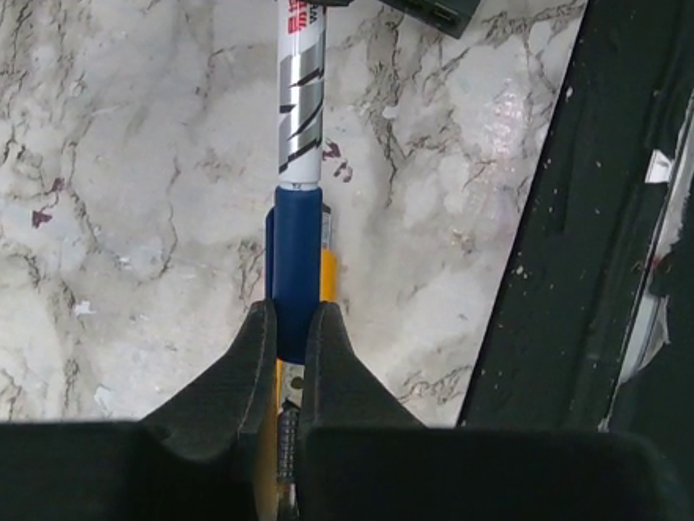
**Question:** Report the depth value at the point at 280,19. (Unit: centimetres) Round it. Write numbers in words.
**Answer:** Thirteen centimetres.

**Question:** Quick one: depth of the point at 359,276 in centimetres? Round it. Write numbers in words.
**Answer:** Twenty-eight centimetres.

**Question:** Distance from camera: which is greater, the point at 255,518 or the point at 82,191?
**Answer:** The point at 82,191.

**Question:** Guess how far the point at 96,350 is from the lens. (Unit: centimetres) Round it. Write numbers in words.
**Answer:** Twenty-seven centimetres.

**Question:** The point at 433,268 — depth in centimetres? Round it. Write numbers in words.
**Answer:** Twenty-eight centimetres.

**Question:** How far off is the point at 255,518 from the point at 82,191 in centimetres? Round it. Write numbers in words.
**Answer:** Twenty-four centimetres.

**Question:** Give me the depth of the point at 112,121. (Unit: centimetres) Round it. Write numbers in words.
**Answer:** Twenty-eight centimetres.

